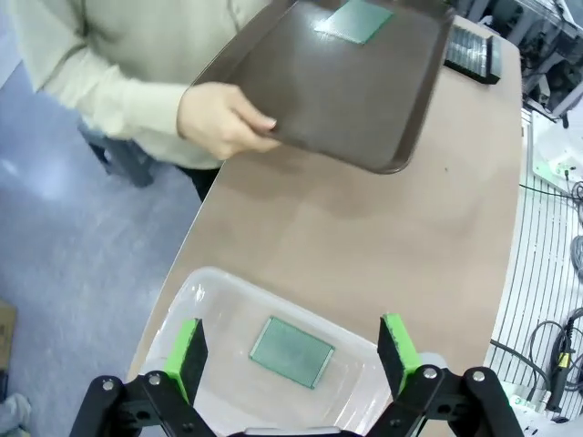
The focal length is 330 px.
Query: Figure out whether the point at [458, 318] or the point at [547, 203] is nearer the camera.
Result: the point at [458, 318]
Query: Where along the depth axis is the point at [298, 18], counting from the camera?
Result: approximately 0.467 meters
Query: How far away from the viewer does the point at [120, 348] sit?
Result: approximately 1.309 meters
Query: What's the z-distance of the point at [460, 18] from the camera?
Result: approximately 0.743 meters
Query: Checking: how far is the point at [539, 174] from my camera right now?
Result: approximately 0.749 meters
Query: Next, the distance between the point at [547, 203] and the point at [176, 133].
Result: approximately 0.945 meters
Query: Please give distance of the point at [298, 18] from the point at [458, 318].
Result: approximately 0.587 meters
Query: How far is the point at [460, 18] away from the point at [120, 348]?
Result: approximately 1.840 meters
